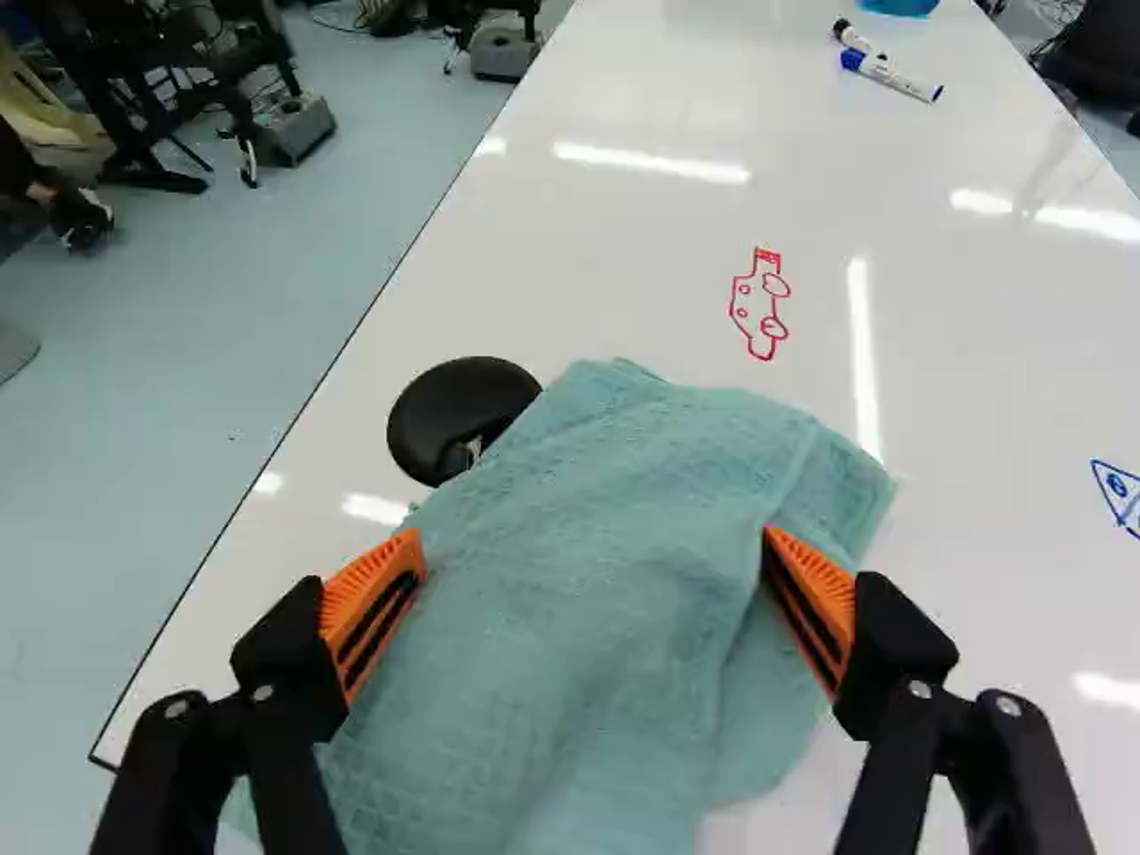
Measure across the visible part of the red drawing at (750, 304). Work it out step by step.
Actual size ~ 3.2 cm
Edges: (729, 303), (777, 306)
Size in pixels = sqrt((777 - 729)**2 + (306 - 303)**2) = 48 px
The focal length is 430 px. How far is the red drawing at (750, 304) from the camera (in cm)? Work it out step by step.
Distance = focal length * actual size / size in pixels = 430 * 3.2 / 48 = 28.7 cm
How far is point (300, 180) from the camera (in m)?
1.767
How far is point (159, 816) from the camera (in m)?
0.078
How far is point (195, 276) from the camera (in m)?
1.472
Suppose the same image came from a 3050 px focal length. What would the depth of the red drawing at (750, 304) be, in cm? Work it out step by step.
Distance = focal length * actual size / size in pixels = 3050 * 3.2 / 48 = 203.3 cm
